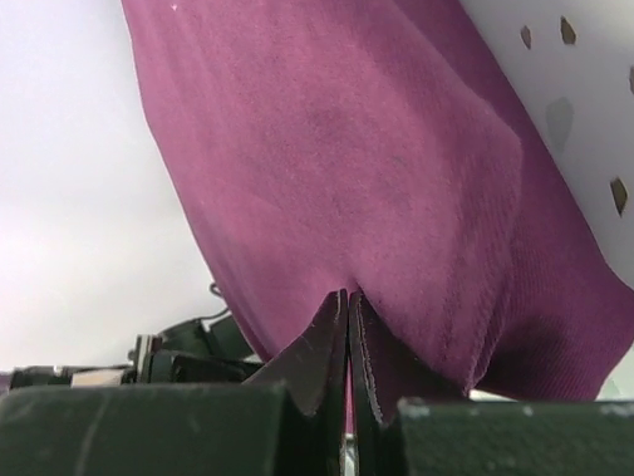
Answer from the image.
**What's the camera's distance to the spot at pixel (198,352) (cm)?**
61.5 centimeters.

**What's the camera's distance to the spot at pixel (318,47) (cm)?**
12.4 centimeters.

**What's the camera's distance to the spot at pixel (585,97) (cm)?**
10.8 centimeters.

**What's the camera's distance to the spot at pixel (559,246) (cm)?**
11.0 centimeters.

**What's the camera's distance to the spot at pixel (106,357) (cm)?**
95.0 centimeters.

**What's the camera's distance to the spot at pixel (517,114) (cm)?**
12.3 centimeters.

